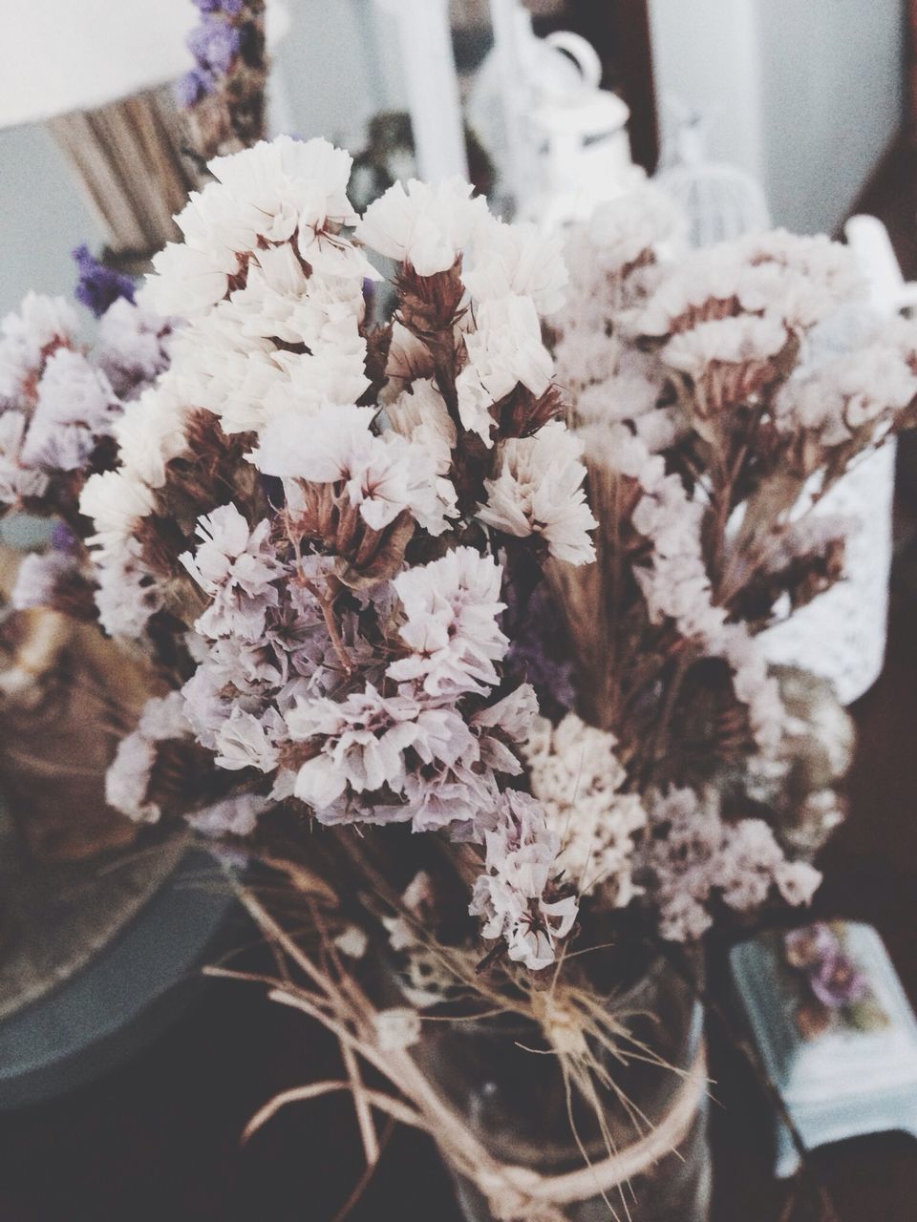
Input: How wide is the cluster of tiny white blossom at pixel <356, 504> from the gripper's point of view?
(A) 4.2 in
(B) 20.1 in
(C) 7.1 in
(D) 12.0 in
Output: (A)
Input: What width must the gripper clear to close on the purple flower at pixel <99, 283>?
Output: 0.7 in
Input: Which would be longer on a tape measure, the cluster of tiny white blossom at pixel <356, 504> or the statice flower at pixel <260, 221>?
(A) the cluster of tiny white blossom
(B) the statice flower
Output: (A)
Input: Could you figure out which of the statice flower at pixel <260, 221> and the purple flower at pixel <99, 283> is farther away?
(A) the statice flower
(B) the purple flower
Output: (B)
